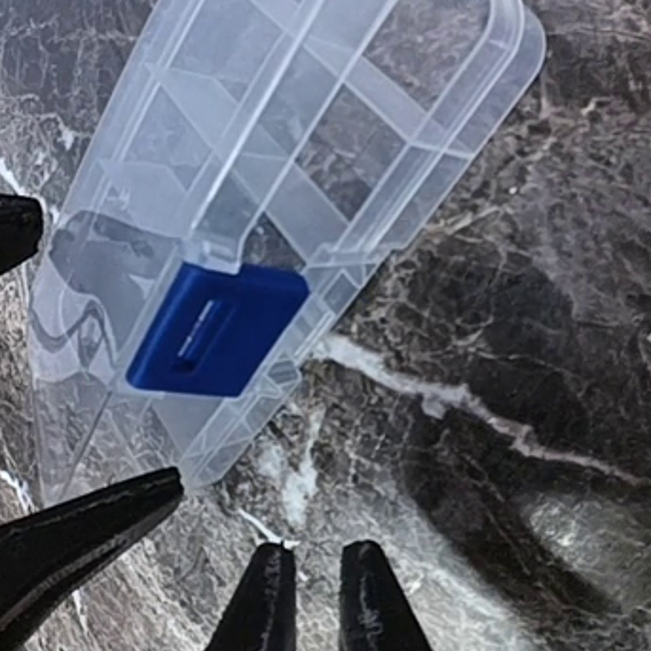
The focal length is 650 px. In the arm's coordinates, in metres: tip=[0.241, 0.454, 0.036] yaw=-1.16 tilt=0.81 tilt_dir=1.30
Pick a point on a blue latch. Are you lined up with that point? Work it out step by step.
Blue latch: at (221, 321)
Going straight down, the gripper lands at: (397, 523)
Offset right in the picture ~ -0.008 m
Offset up in the picture ~ 0.041 m
Picture right, in the arm's axes = (cos(yaw), sin(yaw)) = (cos(-1.16), sin(-1.16)) = (0.399, -0.917)
Picture up, in the arm's axes = (-sin(yaw), cos(yaw)) = (0.917, 0.399)
Move = offset right * picture right + offset up * picture up = -0.008 * (0.399, -0.917) + 0.041 * (0.917, 0.399) = (0.034, 0.024) m
Goal = tip + move = (0.241, 0.454) + (0.034, 0.024) = (0.275, 0.478) m
Distance to move = sqrt(0.034**2 + 0.024**2) = 0.042 m
Lined up (within 0.02 m)? 0.042 >= 0.02, so no
